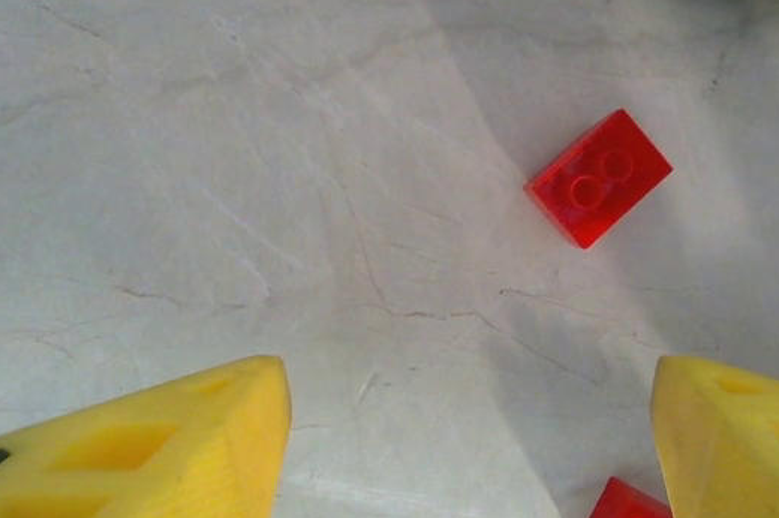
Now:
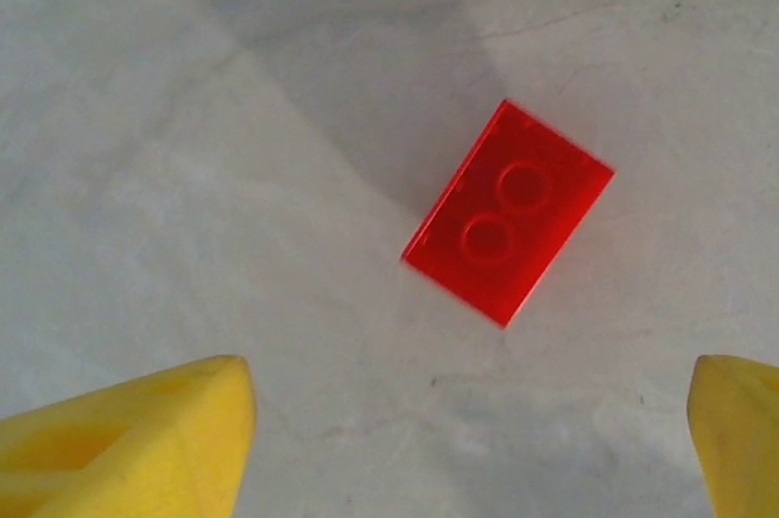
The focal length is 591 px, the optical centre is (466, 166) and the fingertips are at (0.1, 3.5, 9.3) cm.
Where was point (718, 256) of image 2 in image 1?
[702, 248]
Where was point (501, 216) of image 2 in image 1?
[598, 179]
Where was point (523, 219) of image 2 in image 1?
[610, 185]
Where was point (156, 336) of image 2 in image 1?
[305, 210]
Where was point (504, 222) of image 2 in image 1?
[600, 184]
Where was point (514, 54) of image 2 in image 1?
[614, 88]
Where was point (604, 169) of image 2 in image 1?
[667, 166]
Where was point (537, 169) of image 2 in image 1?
[627, 156]
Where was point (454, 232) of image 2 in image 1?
[567, 181]
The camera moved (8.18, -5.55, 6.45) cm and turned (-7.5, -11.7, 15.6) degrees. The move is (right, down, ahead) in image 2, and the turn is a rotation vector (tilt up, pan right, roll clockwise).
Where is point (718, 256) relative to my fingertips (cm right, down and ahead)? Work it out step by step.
Match in image 1: (702, 248)
Lens distortion: small
Without the rotation = (702, 248) rotated by (7.5, 11.7, -15.6) degrees = (859, 84)
Disparity in y = 84 − 256 = -172 px
Pixels from centre = 84 − 166 = -82 px
Depth = (focal length × move down − pixels from centre × move ahead) / disparity = (591 × (-5.55) − (-82) × 6.45) / (-172) = (-3280.05 − (-528.9)) / (-172) = -2751.15 / (-172) = 16.0 cm
Right of the camera = (x − centre x) × depth / focal length = (718 − 466) × 16.0 / 591 = 6.8 cm
Down from the camera = (y − centre y) × depth / focal length = (256 − 166) × 16.0 / 591 = 2.4 cm
Offset = (right, down, depth) − fingertips = (6.8, 2.4, 16.0) − (0.1, 3.5, 9.3) = (6.7, -1.1, 6.7) cm
Between the fingers? no
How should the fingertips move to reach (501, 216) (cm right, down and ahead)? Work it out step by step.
Match in image 1: (598, 179)
Lens distortion: small
Without the rotation = (598, 179) rotated by (7.5, 11.7, -15.6) degrees = (721, 44)
Disparity in x = 721 − 501 = 220 px
Pixels from centre = 721 − 466 = 255 px
Depth = (focal length × move right − pixels from centre × move ahead) / disparity = (591 × 8.18 − 255 × 6.45) / 220 = (4834.38 − 1644.75) / 220 = 3189.63 / 220 = 14.5 cm
Right of the camera = (x − centre x) × depth / focal length = (501 − 466) × 14.5 / 591 = 0.9 cm
Down from the camera = (y − centre y) × depth / focal length = (216 − 166) × 14.5 / 591 = 1.2 cm
Offset = (right, down, depth) − fingertips = (0.9, 1.2, 14.5) − (0.1, 3.5, 9.3) = (0.8, -2.3, 5.2) cm
Between the fingers? no
